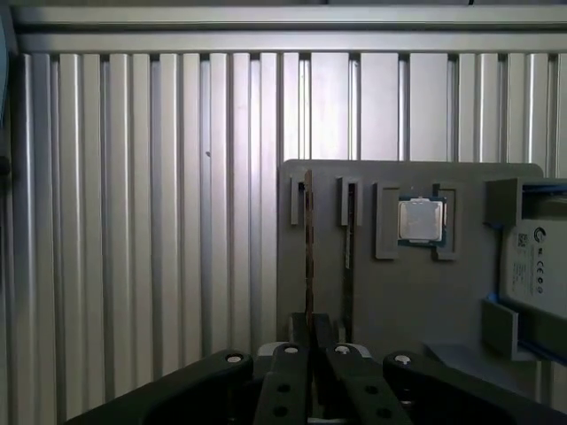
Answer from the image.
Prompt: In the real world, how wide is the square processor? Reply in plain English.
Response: I'd say 0.034m.

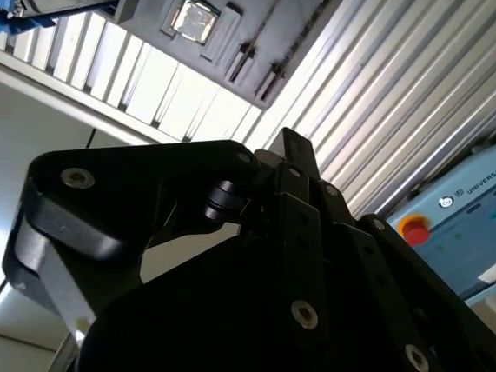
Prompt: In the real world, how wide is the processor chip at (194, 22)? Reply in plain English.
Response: I'd say 0.033m.

